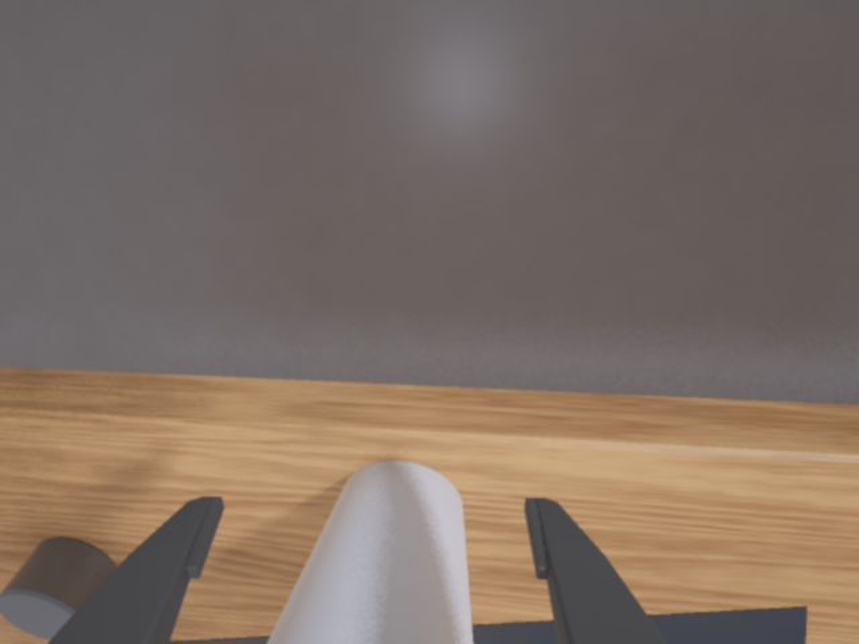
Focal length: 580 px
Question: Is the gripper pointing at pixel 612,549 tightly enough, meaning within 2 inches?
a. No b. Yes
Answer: a. No

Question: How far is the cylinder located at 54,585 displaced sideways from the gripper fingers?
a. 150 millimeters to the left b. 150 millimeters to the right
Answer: a. 150 millimeters to the left

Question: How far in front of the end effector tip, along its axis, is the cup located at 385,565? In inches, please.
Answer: 0.7 inches

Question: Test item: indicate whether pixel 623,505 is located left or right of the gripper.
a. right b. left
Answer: a. right

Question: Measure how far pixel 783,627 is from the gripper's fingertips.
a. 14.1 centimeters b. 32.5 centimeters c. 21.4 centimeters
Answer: c. 21.4 centimeters

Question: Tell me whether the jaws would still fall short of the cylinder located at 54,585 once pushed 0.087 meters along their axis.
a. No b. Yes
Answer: a. No

